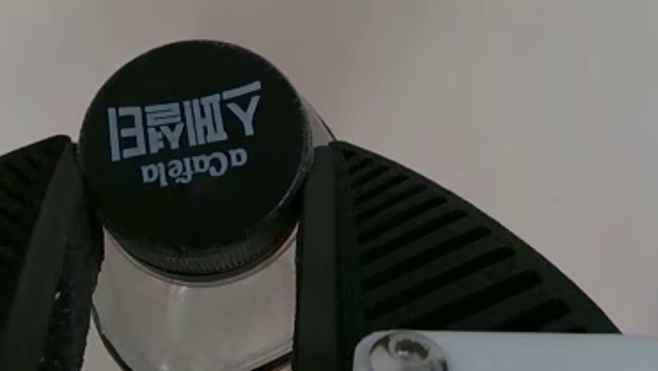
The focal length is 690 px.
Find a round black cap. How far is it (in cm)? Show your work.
Pixel: (197, 148)
Edges: (195, 41), (195, 276)
Size in the image = 276 - 41 = 235 px
Physical size: about 4.1 cm
Depth = focal length * physical size / size in the image = 690 * 4.1 / 235 = 12.0 cm
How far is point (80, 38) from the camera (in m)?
0.374
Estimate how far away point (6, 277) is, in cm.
9.0
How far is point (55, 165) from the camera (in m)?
0.114
